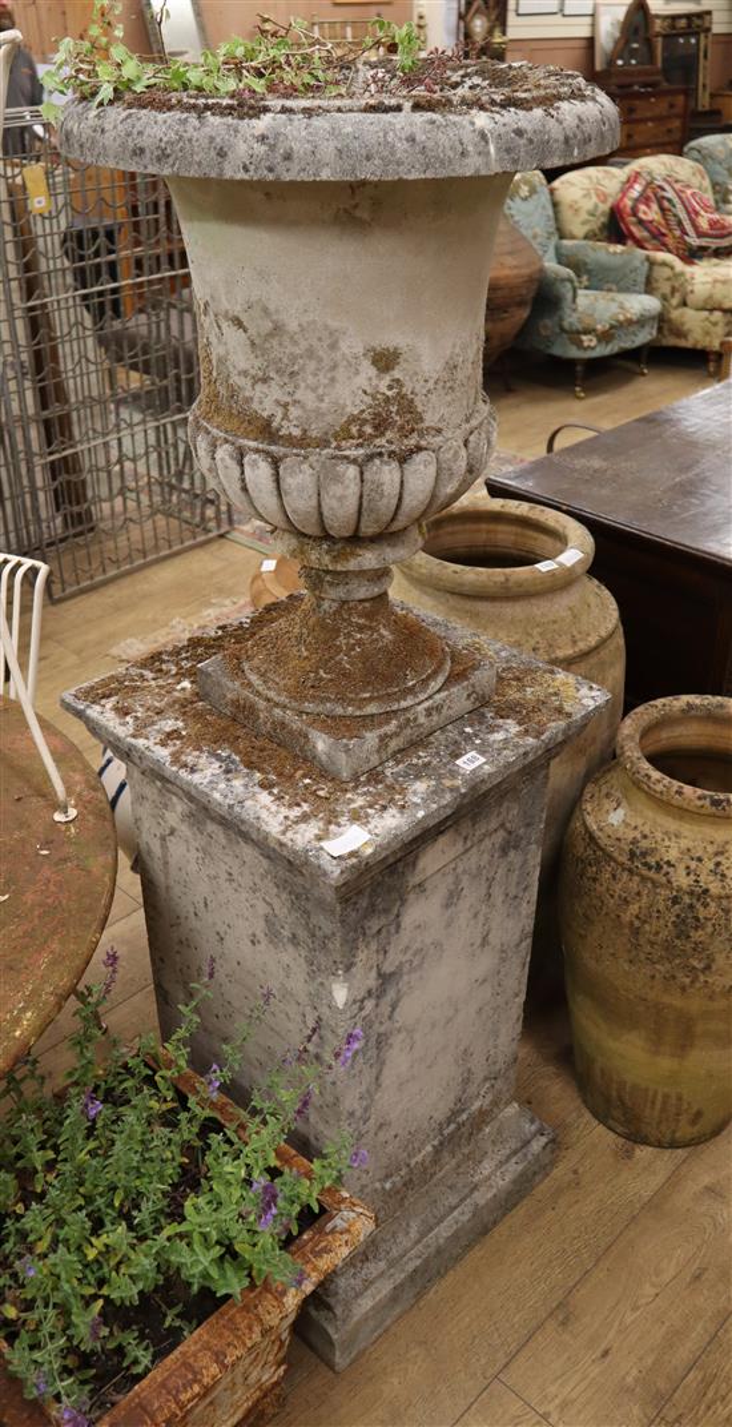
range to the urn foot @ (x=349, y=730) (feet)	6
nearest pick (the large terracotta jar @ (x=530, y=615), the surface at (x=261, y=406))	surface at (x=261, y=406)
the square stone pedestal @ (x=360, y=937) camera depth (feet)	6
